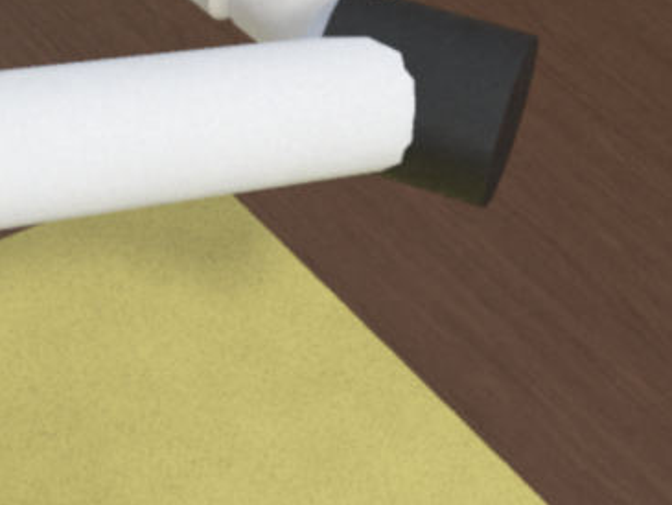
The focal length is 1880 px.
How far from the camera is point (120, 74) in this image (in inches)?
40.37

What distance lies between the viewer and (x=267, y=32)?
47.42 inches

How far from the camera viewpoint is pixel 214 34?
9.068 feet

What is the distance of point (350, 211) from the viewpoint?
8.222 feet

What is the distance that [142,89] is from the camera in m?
1.022

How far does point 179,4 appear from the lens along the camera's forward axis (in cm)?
280.9

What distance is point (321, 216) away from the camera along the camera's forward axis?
98.09 inches
